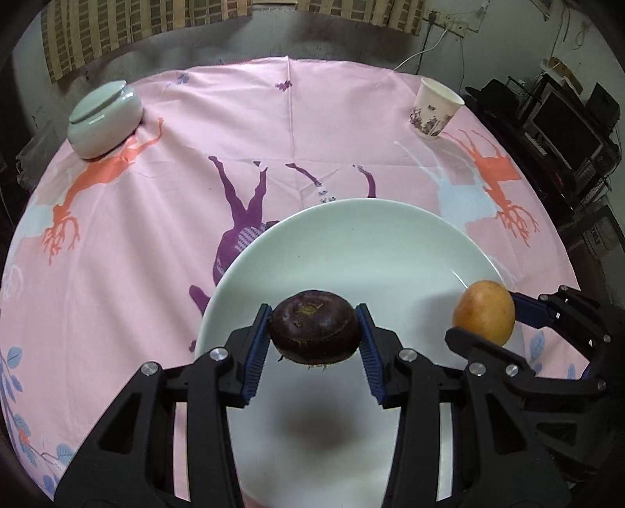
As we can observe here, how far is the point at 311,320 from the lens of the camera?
10.2cm

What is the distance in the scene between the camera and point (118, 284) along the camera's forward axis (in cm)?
15.8

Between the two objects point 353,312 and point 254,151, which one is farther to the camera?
point 254,151

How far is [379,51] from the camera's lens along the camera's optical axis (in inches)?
28.54

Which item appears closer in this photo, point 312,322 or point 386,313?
point 312,322

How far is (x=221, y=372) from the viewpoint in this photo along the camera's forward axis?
0.228 feet

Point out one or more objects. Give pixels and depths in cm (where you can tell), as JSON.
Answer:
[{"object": "pink printed tablecloth", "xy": [156, 235], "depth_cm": 18.0}, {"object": "pale green plate", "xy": [352, 235], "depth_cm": 18.6}, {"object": "paper cup", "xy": [434, 108], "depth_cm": 26.2}, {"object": "dark purple fruit", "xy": [315, 332], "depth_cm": 9.8}, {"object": "lidded pale green bowl", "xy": [104, 119]}]

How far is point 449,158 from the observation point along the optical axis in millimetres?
290

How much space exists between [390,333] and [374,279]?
0.094 m

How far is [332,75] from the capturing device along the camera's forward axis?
37.5cm

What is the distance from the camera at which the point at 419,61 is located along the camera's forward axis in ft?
2.428

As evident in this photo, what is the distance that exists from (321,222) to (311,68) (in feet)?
1.314

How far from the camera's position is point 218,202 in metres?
0.210

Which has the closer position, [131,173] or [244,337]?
[244,337]

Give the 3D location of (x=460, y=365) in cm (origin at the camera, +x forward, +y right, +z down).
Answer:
(15.4, 12.3, 9.8)

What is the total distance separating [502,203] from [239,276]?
340 millimetres

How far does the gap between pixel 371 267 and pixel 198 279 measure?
0.136m

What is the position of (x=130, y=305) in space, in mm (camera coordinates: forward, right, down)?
(152, -150, 47)
